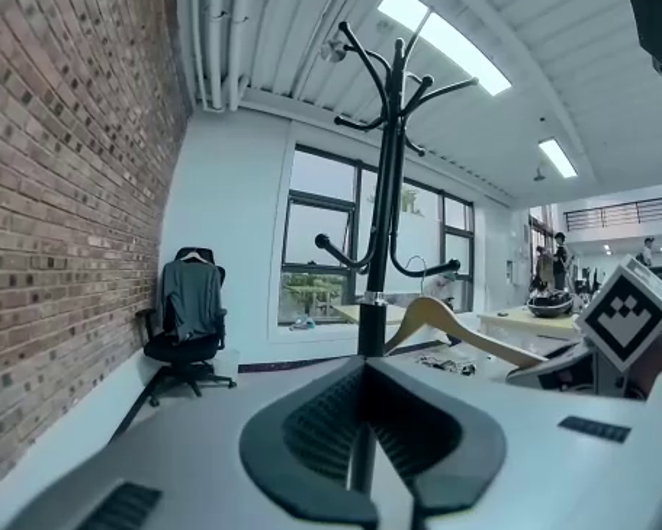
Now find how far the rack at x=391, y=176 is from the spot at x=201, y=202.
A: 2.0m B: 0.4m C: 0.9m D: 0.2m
A
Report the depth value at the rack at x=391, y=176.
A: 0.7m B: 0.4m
B
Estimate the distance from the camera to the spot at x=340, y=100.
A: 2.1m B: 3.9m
A
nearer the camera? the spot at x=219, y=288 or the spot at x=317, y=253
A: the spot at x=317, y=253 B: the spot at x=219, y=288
B
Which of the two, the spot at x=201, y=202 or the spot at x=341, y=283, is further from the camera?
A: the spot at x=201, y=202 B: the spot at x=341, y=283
B
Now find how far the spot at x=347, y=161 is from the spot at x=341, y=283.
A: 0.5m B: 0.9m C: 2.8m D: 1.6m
D
